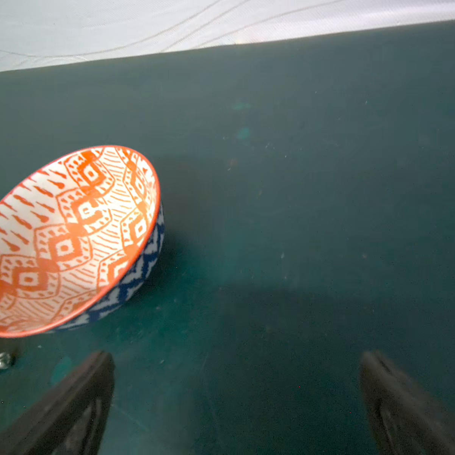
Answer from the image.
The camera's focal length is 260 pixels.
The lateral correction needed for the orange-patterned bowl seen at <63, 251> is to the left.
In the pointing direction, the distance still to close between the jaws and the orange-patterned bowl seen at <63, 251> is 89 mm.
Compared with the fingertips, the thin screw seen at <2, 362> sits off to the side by 146 mm to the left.
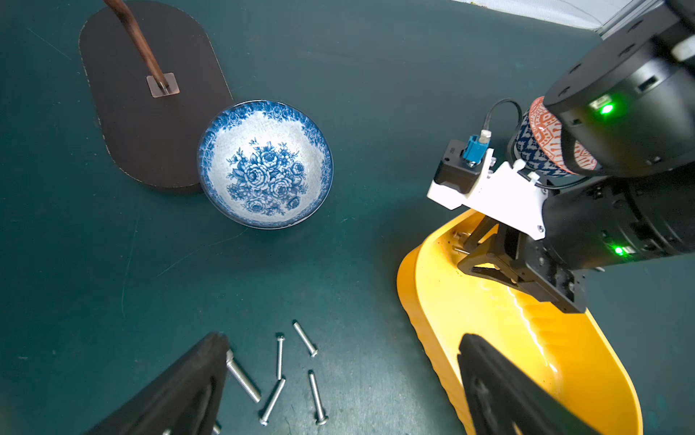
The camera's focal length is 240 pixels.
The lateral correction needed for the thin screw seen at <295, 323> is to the left.
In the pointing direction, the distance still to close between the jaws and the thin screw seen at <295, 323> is 99 mm.
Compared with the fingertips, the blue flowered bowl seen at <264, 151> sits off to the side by 84 mm to the left.
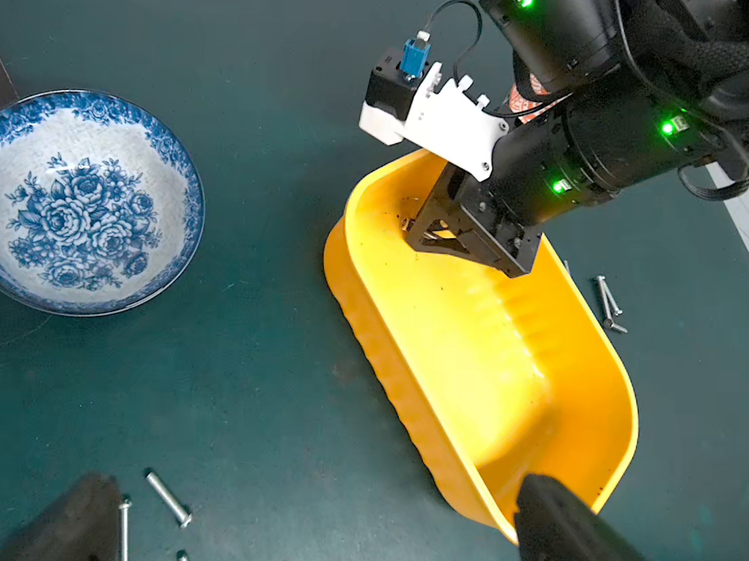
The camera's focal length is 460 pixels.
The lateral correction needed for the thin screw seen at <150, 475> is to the left.
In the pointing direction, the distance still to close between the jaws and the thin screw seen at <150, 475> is 107 mm.
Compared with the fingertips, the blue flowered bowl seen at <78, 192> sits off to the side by 143 mm to the left.
